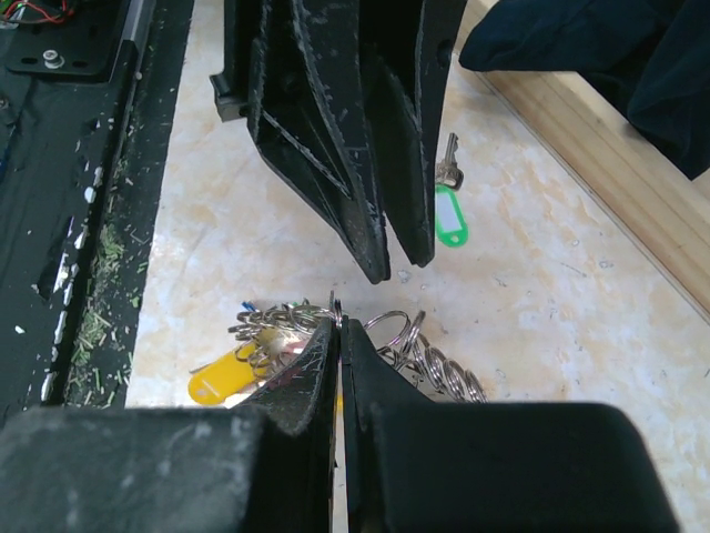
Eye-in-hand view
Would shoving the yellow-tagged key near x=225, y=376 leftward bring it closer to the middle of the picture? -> no
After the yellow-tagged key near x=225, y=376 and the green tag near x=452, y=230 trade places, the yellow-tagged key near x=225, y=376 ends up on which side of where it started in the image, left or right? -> right
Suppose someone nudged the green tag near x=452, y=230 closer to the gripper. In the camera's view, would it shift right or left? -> left
